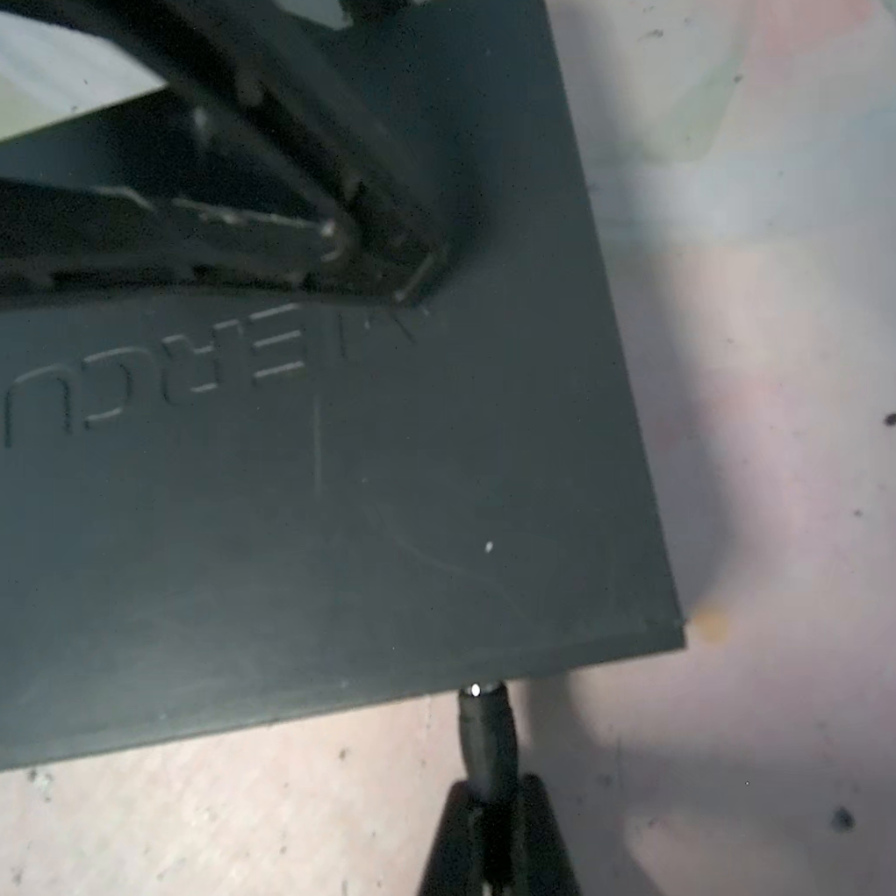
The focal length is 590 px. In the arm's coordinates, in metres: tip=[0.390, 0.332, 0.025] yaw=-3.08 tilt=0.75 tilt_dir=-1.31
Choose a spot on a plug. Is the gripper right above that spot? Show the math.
Plug: pixel (484, 734)
Where the gripper would land: (490, 797)
Gap right in the image ≈ 0.002 m
Gap up in the image ≈ 0.011 m
Image right, in the arm's axes = (cos(yaw), sin(yaw)) = (cos(-3.08), sin(-3.08)) = (-0.998, -0.062)
Image up, in the arm's axes = (-sin(yaw), cos(yaw)) = (0.062, -0.998)
Move = gap right × image right + gap up × image up = 0.002 × (-0.998, -0.062) + 0.011 × (0.062, -0.998) = (-0.001, -0.011) m
Target = tip + move = (0.390, 0.332) + (-0.001, -0.011) = (0.389, 0.321) m
Distance to move = √((-0.001)² + (-0.011)²) = 0.011 m
Lined up (within 0.02 m)? 0.011 < 0.02, so yes
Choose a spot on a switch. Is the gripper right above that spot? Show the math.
Switch: pixel (179, 510)
Where the gripper would land: (490, 797)
Gap right in the image ≈ -0.044 m
Gap up in the image ≈ 0.043 m
Image right, in the arm's axes = (cos(yaw), sin(yaw)) = (cos(-3.08), sin(-3.08)) = (-0.998, -0.062)
Image up, in the arm's axes = (-sin(yaw), cos(yaw)) = (0.062, -0.998)
Move = gap right × image right + gap up × image up = -0.044 × (-0.998, -0.062) + 0.043 × (0.062, -0.998) = (0.047, -0.040) m
Target = tip + move = (0.390, 0.332) + (0.047, -0.040) = (0.437, 0.292) m
Distance to move = √(0.047² + (-0.040)²) = 0.062 m
Lined up (within 0.02 m)? 0.062 ≥ 0.02, so no
